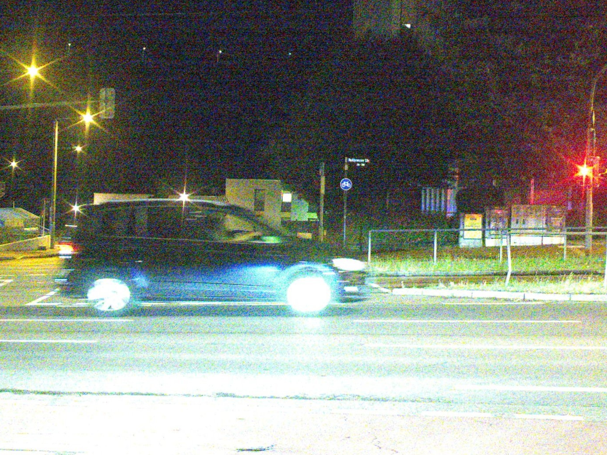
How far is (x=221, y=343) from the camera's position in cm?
1731

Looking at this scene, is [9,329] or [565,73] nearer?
[9,329]

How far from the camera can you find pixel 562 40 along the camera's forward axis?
5282cm

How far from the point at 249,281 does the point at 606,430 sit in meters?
10.3

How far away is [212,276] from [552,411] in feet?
30.7

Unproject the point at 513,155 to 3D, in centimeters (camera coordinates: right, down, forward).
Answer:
(733, -249, 5288)

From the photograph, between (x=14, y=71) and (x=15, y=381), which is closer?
(x=15, y=381)

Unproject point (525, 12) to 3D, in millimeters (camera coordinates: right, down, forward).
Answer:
(7900, -7628, 53967)

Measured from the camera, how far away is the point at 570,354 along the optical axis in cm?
1648

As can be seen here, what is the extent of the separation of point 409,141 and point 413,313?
36.6 meters

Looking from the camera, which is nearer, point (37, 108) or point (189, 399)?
point (189, 399)

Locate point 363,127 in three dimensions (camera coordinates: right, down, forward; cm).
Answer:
(228, -383, 5816)

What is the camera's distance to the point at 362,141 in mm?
58061

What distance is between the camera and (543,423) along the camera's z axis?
37.5 ft

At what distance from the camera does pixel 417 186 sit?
71.5 meters

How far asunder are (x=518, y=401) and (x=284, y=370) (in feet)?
9.04

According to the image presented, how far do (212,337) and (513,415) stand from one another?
667 centimetres

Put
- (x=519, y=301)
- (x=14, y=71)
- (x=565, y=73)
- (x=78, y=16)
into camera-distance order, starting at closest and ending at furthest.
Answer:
(x=519, y=301), (x=78, y=16), (x=565, y=73), (x=14, y=71)

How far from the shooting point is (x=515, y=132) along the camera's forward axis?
5483 centimetres

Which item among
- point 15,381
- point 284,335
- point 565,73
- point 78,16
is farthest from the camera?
point 565,73

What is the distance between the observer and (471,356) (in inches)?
637

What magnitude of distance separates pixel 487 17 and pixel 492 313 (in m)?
34.6

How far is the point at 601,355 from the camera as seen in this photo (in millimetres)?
16429
